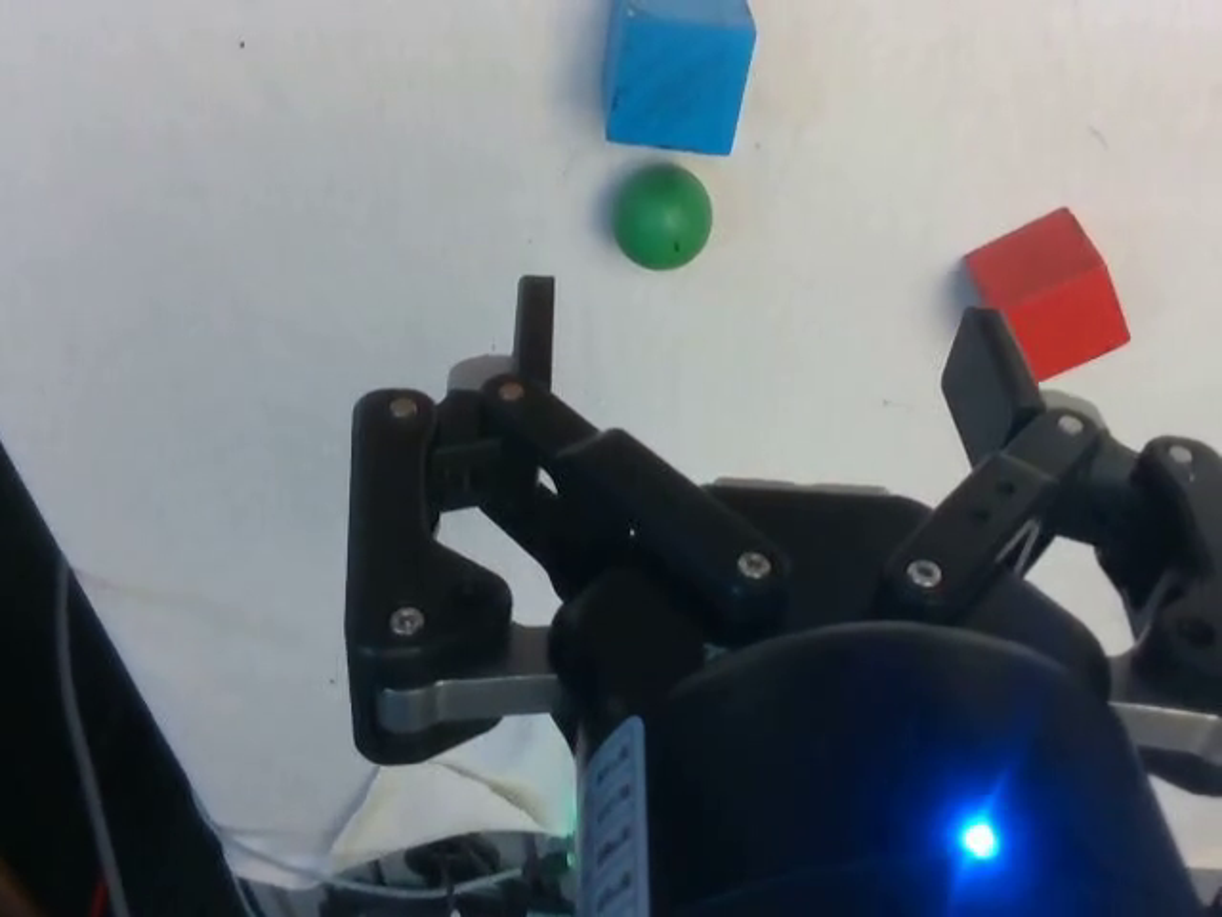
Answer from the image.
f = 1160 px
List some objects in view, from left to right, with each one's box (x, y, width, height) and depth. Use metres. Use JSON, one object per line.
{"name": "blue cube", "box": [603, 0, 153, 155], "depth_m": 0.422}
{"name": "green ball", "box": [613, 164, 99, 107], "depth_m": 0.481}
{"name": "red cube", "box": [966, 208, 164, 174], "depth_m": 0.502}

